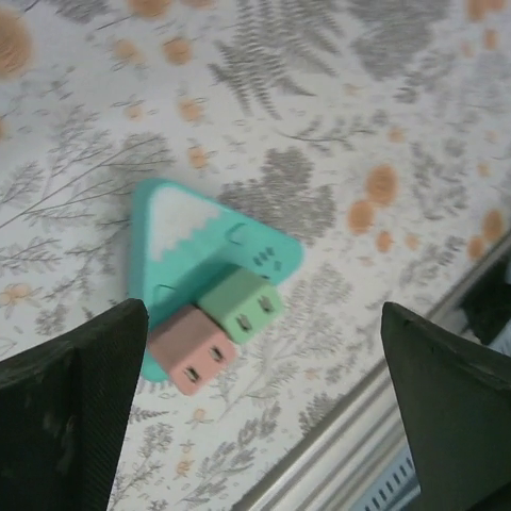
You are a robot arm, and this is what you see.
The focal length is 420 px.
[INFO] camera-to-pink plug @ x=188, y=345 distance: 10 inches.
